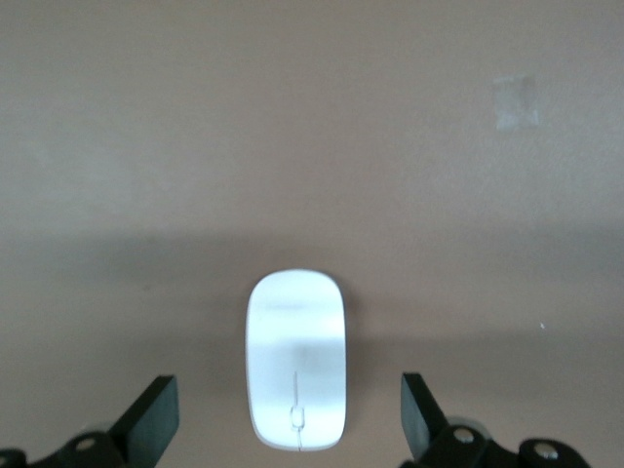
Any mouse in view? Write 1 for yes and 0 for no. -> 1
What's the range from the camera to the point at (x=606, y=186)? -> 21.9 cm.
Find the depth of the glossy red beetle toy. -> Not in frame.
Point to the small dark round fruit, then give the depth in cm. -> No small dark round fruit in view.
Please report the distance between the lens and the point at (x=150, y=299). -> 24.7 cm.
